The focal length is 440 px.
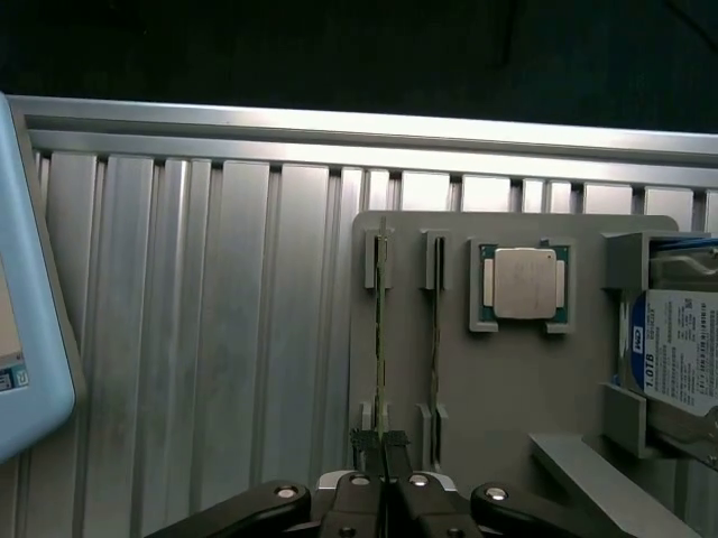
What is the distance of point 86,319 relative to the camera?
0.969 feet

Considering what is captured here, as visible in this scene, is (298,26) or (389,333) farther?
(298,26)

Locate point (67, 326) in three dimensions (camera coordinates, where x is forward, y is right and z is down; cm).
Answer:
(27.1, -18.0, 3.3)

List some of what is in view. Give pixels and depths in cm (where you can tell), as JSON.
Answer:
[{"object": "hard drive", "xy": [679, 351], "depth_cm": 21.9}, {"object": "ram", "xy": [381, 325]}, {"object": "grey holder plate", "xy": [461, 381], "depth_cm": 28.0}, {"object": "processor chip", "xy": [526, 284], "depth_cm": 26.6}]

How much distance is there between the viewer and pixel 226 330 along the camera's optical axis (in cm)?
29.3

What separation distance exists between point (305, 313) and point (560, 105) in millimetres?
1095

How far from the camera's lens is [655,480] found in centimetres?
28.1

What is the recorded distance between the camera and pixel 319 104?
113.0 centimetres

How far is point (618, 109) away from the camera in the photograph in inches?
44.04

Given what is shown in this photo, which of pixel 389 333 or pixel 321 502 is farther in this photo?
pixel 389 333

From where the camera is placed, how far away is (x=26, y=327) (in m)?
0.256

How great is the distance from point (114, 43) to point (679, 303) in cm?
137.0

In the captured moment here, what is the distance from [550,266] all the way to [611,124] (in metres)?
1.073

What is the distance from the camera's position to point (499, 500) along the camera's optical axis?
9.9cm

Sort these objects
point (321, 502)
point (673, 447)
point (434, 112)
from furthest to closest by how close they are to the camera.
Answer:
point (434, 112) > point (673, 447) > point (321, 502)

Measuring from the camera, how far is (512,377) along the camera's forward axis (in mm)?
279

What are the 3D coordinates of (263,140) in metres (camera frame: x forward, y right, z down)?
(0.302, -0.065, -0.092)

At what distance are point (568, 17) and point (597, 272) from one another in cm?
114.5
